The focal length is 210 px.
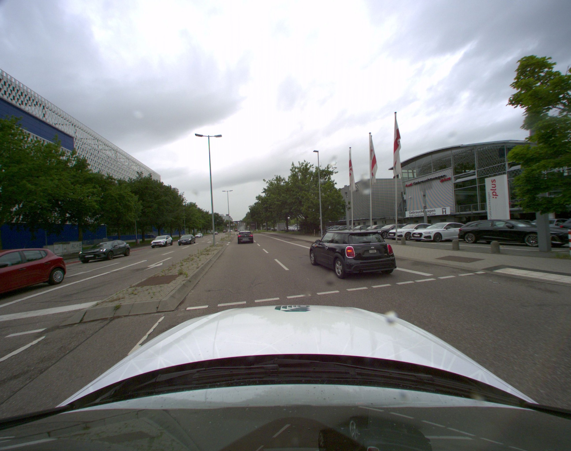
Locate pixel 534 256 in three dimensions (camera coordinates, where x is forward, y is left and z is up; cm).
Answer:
(721, -827, -109)

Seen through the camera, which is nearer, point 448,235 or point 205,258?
point 205,258

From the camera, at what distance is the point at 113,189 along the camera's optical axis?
105ft

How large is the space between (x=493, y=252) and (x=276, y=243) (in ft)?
57.7

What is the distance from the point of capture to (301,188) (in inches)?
1403

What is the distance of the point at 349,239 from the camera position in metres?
5.84

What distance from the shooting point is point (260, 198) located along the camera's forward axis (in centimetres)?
4827

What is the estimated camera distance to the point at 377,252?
5586mm

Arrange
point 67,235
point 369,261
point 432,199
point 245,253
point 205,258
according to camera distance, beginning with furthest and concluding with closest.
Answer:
point 67,235 → point 432,199 → point 245,253 → point 205,258 → point 369,261

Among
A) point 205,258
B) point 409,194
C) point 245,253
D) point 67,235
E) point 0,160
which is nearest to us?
point 205,258

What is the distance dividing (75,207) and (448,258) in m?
38.0

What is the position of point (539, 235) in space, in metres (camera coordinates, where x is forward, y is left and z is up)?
(8.83, -10.35, -0.46)

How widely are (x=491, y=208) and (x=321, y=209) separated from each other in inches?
574

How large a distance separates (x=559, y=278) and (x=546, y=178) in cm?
419

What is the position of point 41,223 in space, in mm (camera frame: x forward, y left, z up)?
(26259, 30448, 111)

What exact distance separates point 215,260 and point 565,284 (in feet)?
38.8

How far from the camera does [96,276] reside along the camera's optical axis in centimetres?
939

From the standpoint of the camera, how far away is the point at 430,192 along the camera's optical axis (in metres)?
33.2

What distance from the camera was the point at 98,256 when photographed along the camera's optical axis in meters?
16.1

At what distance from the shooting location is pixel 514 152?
785cm

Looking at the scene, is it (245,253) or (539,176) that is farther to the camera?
(245,253)

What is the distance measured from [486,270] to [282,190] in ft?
101
